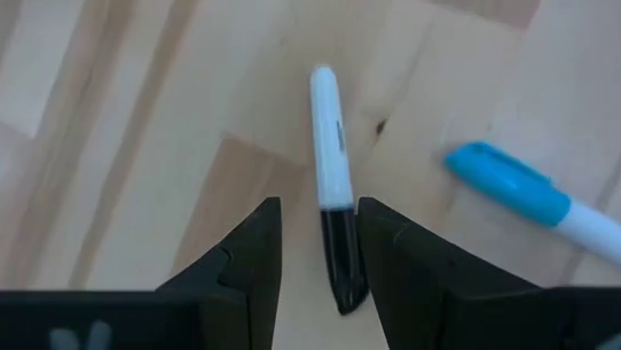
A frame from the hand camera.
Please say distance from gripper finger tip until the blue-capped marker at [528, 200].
The distance separating the blue-capped marker at [528, 200] from the fingertips is 2.5 in.
